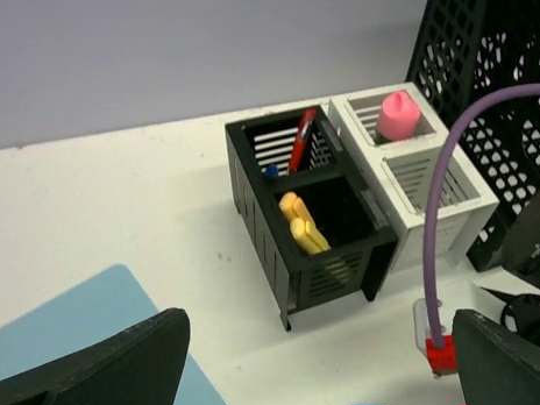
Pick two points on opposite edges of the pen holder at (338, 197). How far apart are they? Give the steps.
Real span: about 20.3 cm
Edge pixels: (274, 115), (345, 294)
Span in pixels = sqrt((345 - 274)^2 + (294 - 115)^2) = 193 px
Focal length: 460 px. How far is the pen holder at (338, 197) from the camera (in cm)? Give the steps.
Depth = focal length * real span / span in pixels = 460 * 20.3 / 193 = 48.4 cm
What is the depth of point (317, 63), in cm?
64.0
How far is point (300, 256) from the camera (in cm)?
39.0
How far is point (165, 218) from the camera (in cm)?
54.9
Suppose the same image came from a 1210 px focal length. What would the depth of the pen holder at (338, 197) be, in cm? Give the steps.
Depth = focal length * real span / span in pixels = 1210 * 20.3 / 193 = 127.3 cm
